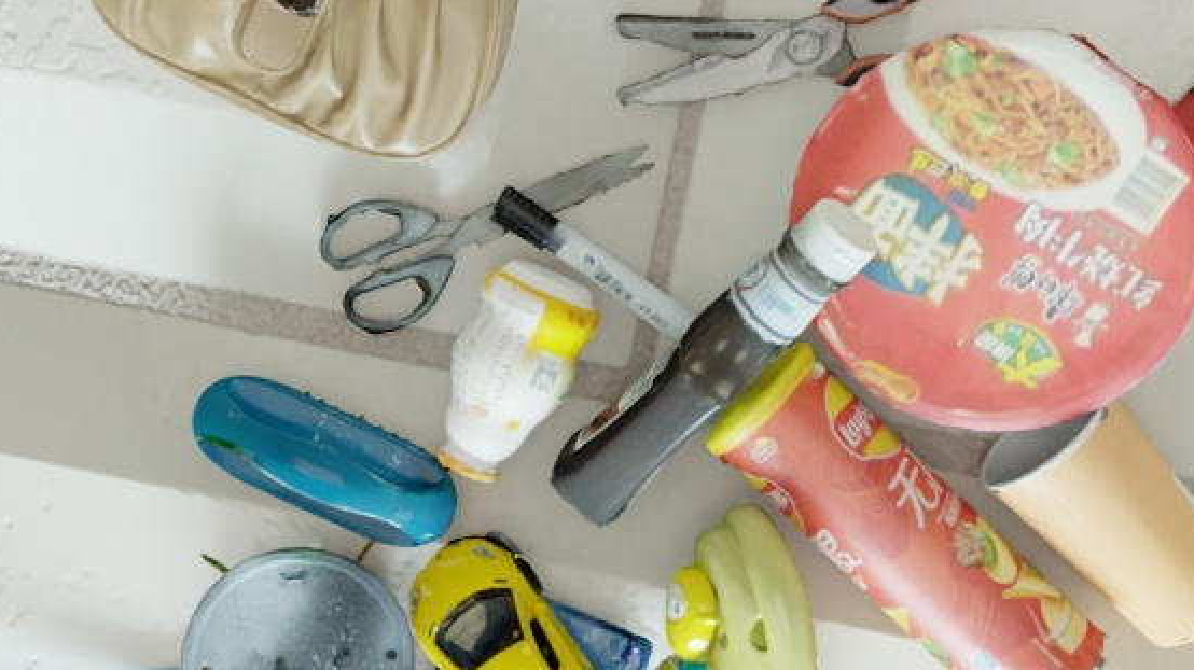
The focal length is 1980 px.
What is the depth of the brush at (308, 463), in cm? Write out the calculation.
Edge pixels: (196, 403), (453, 521)
Real size across the view ≈ 14.3 cm
Size in the image = √((453 − 196)² + (521 − 403)²) = 283 px
Depth = focal length × real size / size in the image = 1980 × 14.3 / 283 = 100.0 cm
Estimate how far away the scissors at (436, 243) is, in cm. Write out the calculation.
Edge pixels: (331, 268), (650, 163)
Real size across the view ≈ 17.1 cm
Size in the image = √((650 − 331)² + (268 − 163)²) = 336 px
Depth = focal length × real size / size in the image = 1980 × 17.1 / 336 = 100.8 cm
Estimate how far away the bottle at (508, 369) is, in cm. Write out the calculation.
Edge pixels: (557, 270), (459, 475)
Real size across the view ≈ 11.4 cm
Size in the image = √((557 − 459)² + (475 − 270)²) = 227 px
Depth = focal length × real size / size in the image = 1980 × 11.4 / 227 = 99.4 cm
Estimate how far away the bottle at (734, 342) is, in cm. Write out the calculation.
Edge pixels: (567, 504), (857, 216)
Real size across the view ≈ 19.6 cm
Size in the image = √((857 − 567)² + (504 − 216)²) = 409 px
Depth = focal length × real size / size in the image = 1980 × 19.6 / 409 = 94.9 cm
